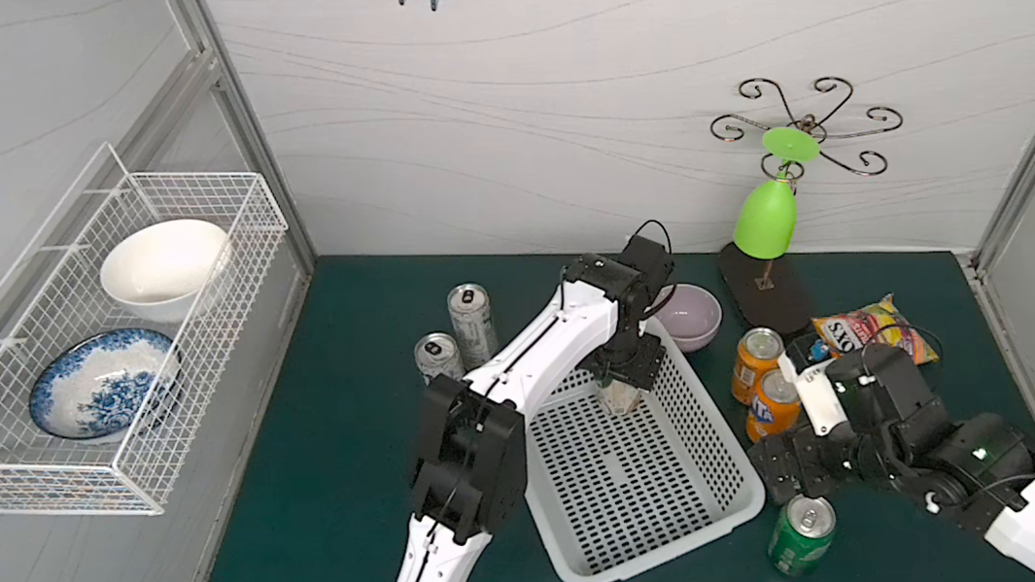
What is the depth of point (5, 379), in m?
0.615
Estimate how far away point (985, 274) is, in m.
1.292
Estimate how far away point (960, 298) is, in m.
1.209
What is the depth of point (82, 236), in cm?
70.4
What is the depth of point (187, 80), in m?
0.894
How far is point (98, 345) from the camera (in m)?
0.656
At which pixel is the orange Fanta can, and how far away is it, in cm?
(759, 349), 99.0 cm
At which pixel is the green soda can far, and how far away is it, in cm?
(803, 532), 81.2 cm
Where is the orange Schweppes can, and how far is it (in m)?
(772, 412), 0.938 m
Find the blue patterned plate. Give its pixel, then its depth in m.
(94, 387), 0.659 m
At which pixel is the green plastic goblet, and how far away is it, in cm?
(762, 229), 100.6 cm
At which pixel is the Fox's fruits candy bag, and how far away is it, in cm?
(876, 324), 111.4 cm
